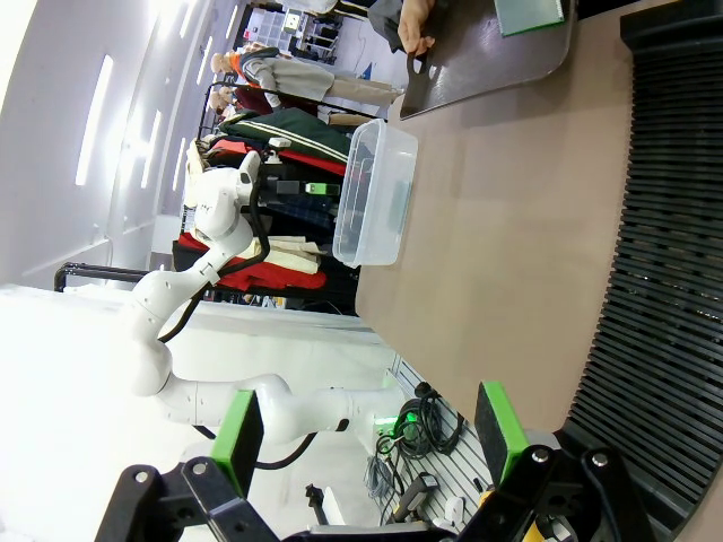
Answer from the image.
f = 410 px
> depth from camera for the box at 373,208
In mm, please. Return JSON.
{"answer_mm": 820}
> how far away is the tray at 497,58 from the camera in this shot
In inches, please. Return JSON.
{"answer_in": 19.4}
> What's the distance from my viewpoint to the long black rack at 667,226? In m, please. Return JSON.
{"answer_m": 0.298}
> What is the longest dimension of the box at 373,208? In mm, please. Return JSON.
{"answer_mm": 294}
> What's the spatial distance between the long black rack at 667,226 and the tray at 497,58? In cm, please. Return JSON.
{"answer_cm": 34.0}
